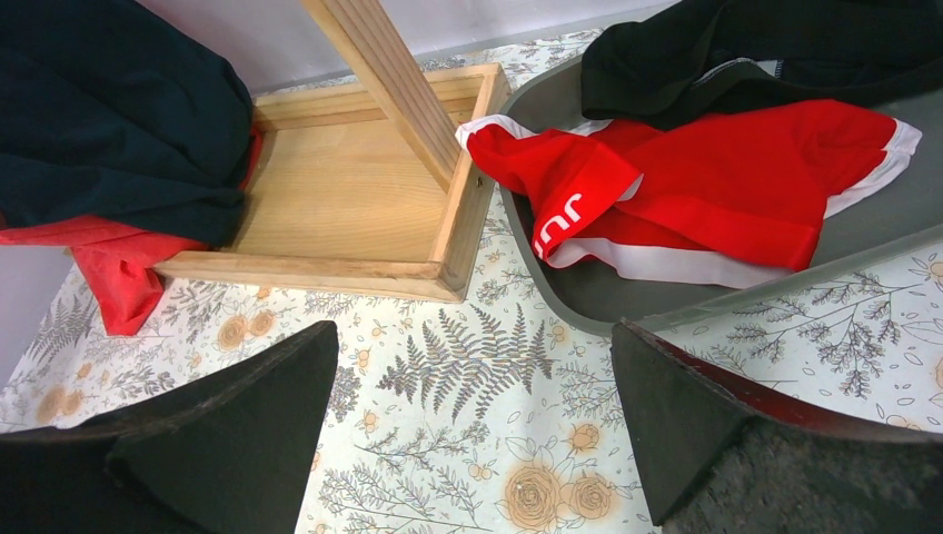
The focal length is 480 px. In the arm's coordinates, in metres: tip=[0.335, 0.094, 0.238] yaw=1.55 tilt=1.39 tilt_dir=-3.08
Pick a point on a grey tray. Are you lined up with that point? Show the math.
Grey tray: at (867, 235)
Going straight down, the gripper lands at: (598, 442)
Gap right in the picture ≈ 0.200 m
Gap up in the picture ≈ 0.126 m
Picture right, in the arm's axes = (cos(yaw), sin(yaw)) = (cos(1.55), sin(1.55)) = (0.021, 1.000)
Picture up, in the arm's axes = (-sin(yaw), cos(yaw)) = (-1.000, 0.021)
Move = gap right * picture right + gap up * picture up = 0.200 * (0.021, 1.000) + 0.126 * (-1.000, 0.021) = (-0.122, 0.203) m
New position = tip + move = (0.335, 0.094) + (-0.122, 0.203) = (0.213, 0.297) m
Distance to move = sqrt((-0.122)^2 + 0.203^2) = 0.237 m
Lined up (within 0.02 m)? 0.237 >= 0.02, so no
